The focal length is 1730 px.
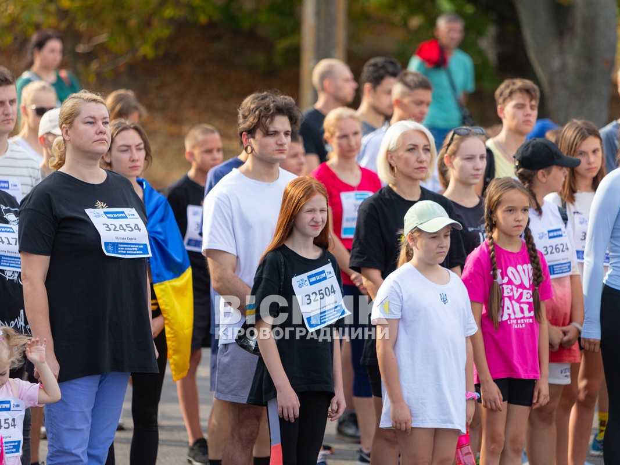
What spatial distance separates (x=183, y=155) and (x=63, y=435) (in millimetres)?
22303

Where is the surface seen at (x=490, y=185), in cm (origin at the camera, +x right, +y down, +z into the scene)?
(103, -27, 990)

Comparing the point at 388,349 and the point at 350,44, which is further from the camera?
the point at 350,44

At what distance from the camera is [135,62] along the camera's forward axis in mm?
34922

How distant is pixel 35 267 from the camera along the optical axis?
7.65m

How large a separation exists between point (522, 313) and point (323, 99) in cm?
645

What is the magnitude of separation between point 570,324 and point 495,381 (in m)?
1.17

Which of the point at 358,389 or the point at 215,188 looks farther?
the point at 358,389

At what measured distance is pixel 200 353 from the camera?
41.1 ft

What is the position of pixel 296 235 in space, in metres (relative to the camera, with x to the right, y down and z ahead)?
(-0.07, 0.02, 8.58)

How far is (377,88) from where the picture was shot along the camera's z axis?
15.2 metres

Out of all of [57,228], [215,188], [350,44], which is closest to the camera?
[57,228]

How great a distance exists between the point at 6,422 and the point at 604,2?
15.8 meters

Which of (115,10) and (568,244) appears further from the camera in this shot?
(115,10)

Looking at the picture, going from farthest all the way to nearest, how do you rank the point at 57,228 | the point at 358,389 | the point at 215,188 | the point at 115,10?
the point at 115,10
the point at 358,389
the point at 215,188
the point at 57,228

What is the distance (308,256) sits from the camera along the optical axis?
857 centimetres

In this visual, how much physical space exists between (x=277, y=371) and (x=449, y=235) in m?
1.40

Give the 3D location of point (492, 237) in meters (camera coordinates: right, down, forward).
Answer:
(1.02, 0.03, 9.71)

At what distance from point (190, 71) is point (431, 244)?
27.1m

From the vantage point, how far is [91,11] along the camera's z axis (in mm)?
29608

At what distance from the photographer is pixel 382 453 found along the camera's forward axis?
9705 mm

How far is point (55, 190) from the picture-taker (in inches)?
306

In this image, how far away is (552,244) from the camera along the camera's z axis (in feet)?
34.1
